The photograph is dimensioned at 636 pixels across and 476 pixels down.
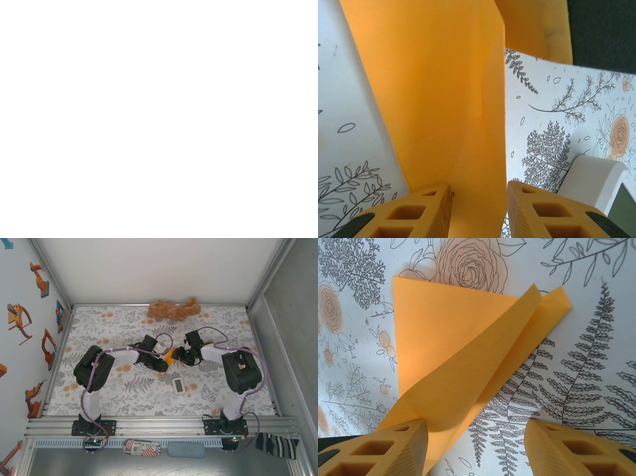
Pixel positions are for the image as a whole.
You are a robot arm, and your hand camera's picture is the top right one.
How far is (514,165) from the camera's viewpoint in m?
0.119

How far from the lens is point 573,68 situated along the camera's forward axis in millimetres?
148

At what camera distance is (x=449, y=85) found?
0.285ft

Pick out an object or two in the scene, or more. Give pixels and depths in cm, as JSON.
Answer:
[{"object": "paper", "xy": [443, 89], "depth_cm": 8.6}]

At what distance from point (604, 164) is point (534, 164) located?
0.160 feet

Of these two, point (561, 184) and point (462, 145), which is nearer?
point (462, 145)

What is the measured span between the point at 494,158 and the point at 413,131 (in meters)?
0.039

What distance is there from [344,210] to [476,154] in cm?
5.7

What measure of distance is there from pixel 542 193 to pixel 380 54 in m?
0.083

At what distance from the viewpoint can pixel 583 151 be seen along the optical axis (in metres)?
0.157

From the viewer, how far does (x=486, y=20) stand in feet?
0.234

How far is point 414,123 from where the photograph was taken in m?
0.084

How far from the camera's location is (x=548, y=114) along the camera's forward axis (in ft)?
0.438

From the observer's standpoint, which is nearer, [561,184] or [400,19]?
[400,19]

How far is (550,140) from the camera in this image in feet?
0.445

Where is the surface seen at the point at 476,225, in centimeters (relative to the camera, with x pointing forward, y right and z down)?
(9.6, 0.1, 5.3)

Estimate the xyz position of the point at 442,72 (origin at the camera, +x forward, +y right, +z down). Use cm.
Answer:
(8.5, -1.4, -2.0)
